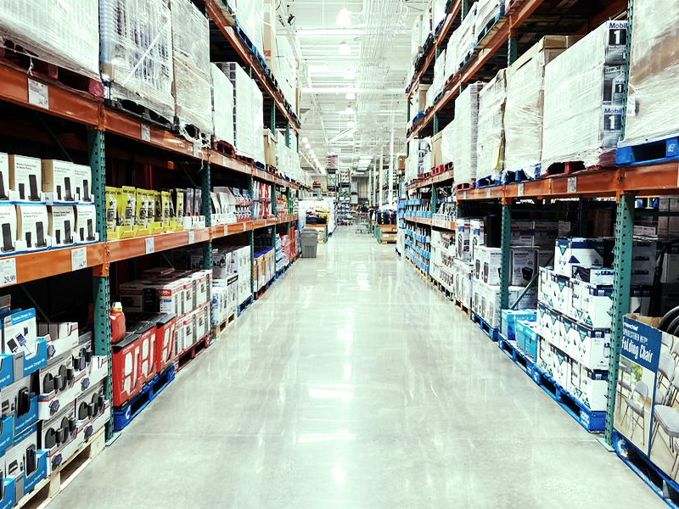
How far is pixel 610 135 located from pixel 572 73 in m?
0.58

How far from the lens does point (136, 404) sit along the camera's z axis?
325 cm

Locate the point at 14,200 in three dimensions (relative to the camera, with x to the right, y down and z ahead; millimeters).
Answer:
(-1407, -233, 1969)

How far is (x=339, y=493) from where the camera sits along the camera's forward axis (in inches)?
90.4

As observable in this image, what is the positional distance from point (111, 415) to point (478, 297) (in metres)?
4.07

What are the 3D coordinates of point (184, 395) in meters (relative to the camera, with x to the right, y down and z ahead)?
(-1.19, 1.08, 3.49)

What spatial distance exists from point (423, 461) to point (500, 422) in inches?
30.1

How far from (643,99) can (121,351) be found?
3.28 meters

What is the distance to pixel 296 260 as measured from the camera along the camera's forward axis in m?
13.0

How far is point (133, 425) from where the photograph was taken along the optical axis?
302 cm

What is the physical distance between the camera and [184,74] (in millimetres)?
3589

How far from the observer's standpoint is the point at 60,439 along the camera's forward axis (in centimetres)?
227

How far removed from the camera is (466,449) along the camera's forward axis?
2.73 meters

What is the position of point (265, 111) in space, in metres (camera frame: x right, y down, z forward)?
(-1.54, -2.97, 9.45)

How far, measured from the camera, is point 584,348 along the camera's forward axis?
9.77ft

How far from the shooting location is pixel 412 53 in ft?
34.5

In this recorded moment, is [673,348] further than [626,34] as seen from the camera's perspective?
No

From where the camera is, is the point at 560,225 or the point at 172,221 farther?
the point at 560,225

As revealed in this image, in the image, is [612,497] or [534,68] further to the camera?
[534,68]

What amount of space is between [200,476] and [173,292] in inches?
66.5

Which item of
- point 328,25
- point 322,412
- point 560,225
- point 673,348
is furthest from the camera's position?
point 328,25

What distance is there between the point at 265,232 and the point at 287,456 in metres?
7.29

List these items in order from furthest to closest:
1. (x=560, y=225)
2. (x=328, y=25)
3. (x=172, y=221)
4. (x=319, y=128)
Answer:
1. (x=319, y=128)
2. (x=328, y=25)
3. (x=560, y=225)
4. (x=172, y=221)
